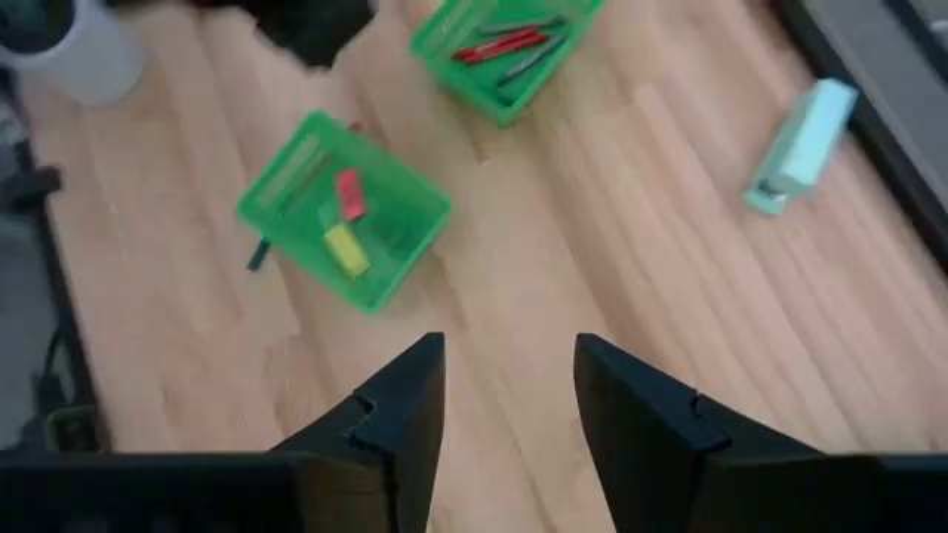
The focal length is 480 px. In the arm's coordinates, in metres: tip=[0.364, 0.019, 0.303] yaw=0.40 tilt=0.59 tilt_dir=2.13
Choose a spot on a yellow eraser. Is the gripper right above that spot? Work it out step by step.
Yellow eraser: at (344, 245)
Where the gripper would land: (518, 370)
Offset right in the picture ≈ -0.154 m
Offset up in the picture ≈ 0.111 m
Picture right, in the arm's axes = (cos(yaw), sin(yaw)) = (cos(0.40), sin(0.40)) = (0.921, 0.389)
Picture up, in the arm's axes = (-sin(yaw), cos(yaw)) = (-0.389, 0.921)
Move = offset right × picture right + offset up × picture up = -0.154 × (0.921, 0.389) + 0.111 × (-0.389, 0.921) = (-0.185, 0.042) m
Target = tip + move = (0.364, 0.019) + (-0.185, 0.042) = (0.179, 0.061) m
Length of the move = √((-0.185)² + 0.042²) = 0.190 m
Lined up (within 0.02 m)? 0.190 ≥ 0.02, so no
